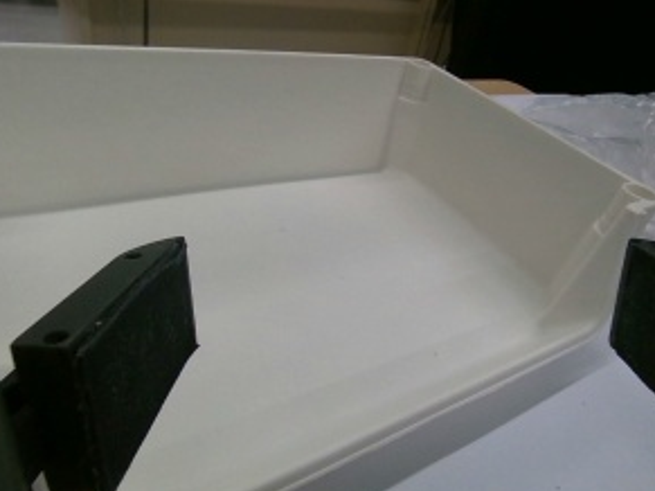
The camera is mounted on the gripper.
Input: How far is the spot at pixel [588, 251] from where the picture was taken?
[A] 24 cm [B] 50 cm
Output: A
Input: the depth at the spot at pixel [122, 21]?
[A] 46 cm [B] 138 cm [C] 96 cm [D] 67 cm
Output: B
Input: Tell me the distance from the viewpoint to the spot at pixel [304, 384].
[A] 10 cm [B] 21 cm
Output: B
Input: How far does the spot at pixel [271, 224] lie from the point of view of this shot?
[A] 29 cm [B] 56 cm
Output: A
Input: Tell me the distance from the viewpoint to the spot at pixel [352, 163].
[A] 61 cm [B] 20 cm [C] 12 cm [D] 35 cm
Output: D
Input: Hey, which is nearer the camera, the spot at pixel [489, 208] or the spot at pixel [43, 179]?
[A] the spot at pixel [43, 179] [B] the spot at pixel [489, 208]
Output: A
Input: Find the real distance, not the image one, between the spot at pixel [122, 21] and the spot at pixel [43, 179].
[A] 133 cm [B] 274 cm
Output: A
